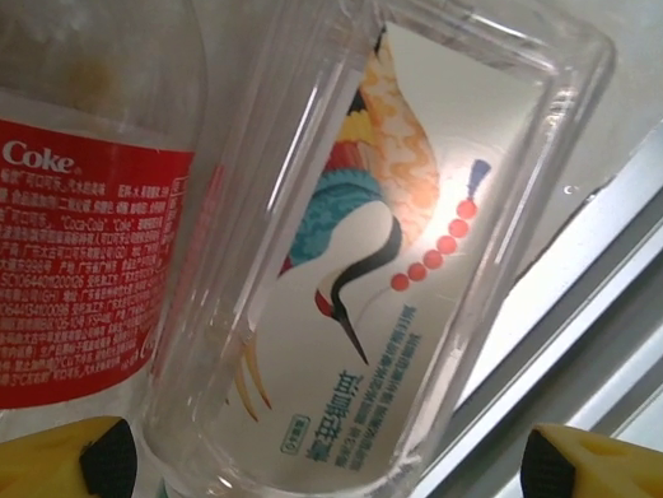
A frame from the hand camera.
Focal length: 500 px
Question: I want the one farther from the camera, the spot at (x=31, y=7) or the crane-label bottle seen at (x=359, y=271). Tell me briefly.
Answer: the spot at (x=31, y=7)

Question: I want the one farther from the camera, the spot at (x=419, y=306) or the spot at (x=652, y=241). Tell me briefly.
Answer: the spot at (x=652, y=241)

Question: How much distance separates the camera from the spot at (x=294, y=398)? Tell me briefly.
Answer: 82 mm or so.

